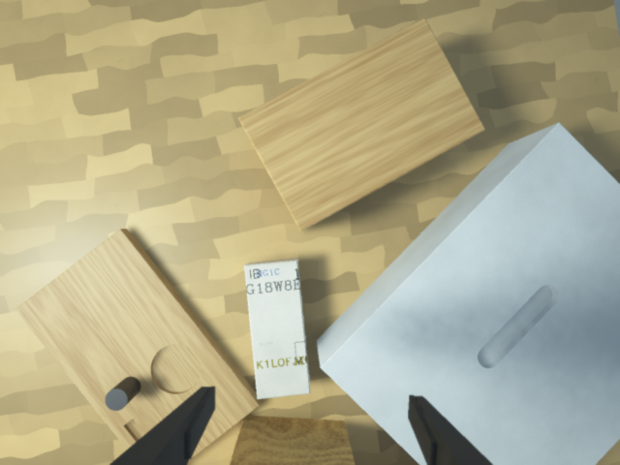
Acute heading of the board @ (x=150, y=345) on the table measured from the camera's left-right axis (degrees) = 52
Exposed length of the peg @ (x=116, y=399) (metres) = 0.019
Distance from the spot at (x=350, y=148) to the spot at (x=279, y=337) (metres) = 0.127
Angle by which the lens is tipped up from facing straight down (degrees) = 2
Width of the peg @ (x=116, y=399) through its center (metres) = 0.014
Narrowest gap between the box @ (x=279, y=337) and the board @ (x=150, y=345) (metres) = 0.007
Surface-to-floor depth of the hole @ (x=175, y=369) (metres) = 0.003
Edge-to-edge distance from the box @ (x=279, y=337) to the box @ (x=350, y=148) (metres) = 0.019
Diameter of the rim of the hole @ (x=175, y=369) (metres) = 0.035
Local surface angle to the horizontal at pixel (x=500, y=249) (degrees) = 0
